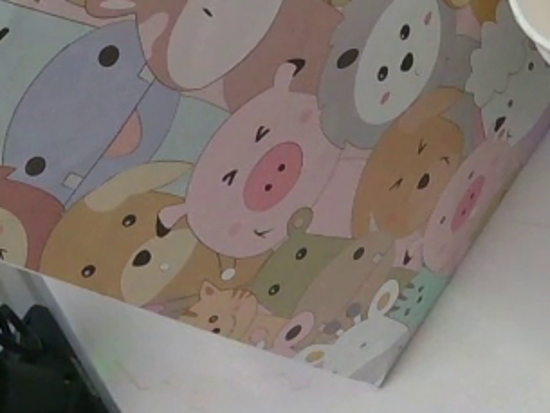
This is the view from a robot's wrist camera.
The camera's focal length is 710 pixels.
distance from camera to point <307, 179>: 25.6 centimeters
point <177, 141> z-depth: 21.6 centimeters
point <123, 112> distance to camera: 20.1 centimeters
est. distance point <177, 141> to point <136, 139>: 1.4 centimeters
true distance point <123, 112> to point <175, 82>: 1.8 centimeters
